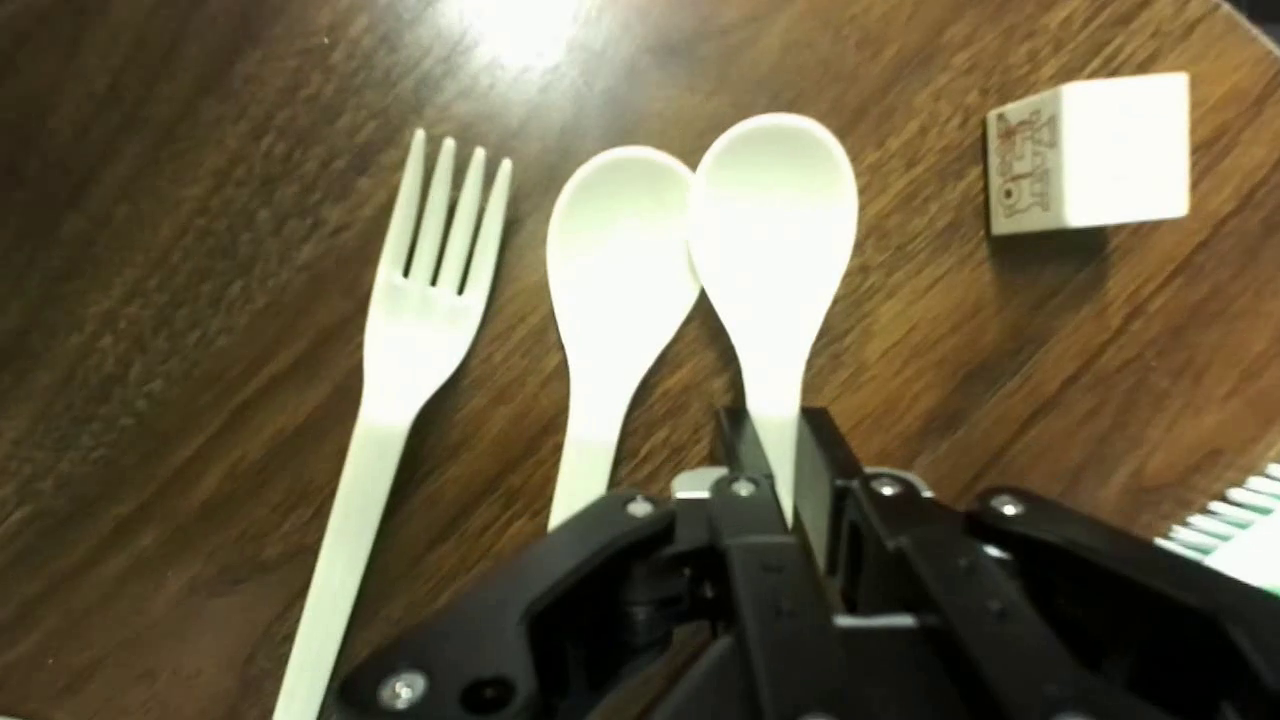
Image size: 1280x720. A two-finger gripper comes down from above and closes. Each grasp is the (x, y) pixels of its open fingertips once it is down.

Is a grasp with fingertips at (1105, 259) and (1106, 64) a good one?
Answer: Yes

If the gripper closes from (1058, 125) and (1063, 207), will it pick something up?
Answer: No

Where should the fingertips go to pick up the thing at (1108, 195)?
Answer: [[1058, 64], [1063, 265]]

